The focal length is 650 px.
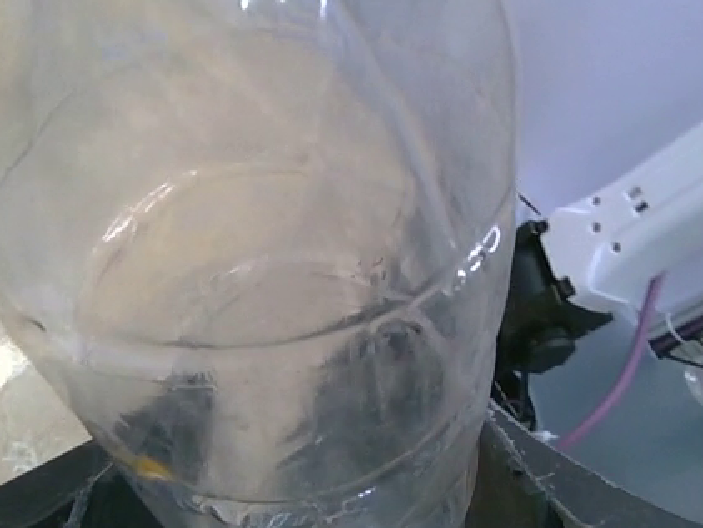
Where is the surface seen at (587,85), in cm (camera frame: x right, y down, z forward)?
(23.5, -17.7, 64.8)

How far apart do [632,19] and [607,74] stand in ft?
0.181

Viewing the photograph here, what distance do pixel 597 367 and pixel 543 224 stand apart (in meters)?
0.303

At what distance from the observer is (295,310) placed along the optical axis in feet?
0.380

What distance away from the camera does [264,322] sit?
11.6 centimetres

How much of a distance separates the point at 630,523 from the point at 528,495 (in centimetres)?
1.4

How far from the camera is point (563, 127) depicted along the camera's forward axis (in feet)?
2.244

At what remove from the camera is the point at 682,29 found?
58.5cm

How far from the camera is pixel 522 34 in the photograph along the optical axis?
2.108ft

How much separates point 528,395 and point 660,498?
0.182m

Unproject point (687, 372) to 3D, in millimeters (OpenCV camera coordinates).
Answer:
(402, 130, 760)

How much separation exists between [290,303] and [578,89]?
2.020 feet

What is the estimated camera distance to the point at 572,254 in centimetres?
40.5

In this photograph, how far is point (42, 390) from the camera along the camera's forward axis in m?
0.344

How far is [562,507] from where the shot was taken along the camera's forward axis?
0.078 m

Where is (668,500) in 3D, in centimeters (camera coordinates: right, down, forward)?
(30.9, 23.0, 61.1)

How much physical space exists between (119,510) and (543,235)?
0.378m

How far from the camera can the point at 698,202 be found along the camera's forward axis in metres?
0.348
